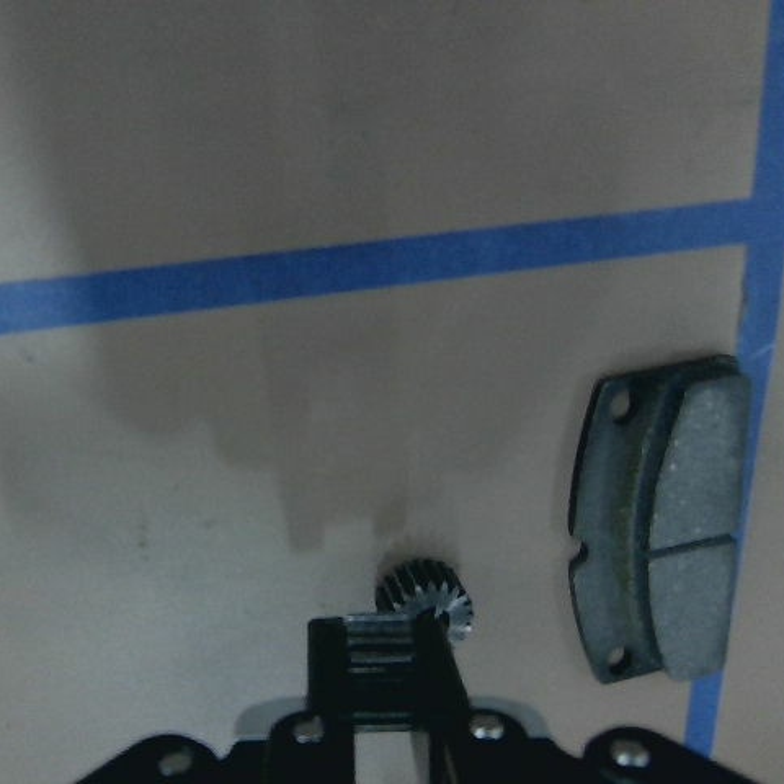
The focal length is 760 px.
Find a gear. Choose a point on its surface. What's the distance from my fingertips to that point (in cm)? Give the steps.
Where the fingertips would meet: at (375, 666), depth ~ 16.0 cm
Gear: at (418, 587), depth ~ 17.9 cm
Ahead = object depth - fingertip depth = 17.9 - 16.0 = 1.9 cm
Right of the fingertips ~ 1.2 cm
Down from the fingertips ~ -1.2 cm
Distance = sqrt(ahead**2 + right**2 + down**2) = sqrt(1.9**2 + 1.2**2 + (-1.2)**2) = 2.5 cm
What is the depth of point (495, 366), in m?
0.168
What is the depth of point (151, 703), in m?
0.182
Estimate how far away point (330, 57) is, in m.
0.140
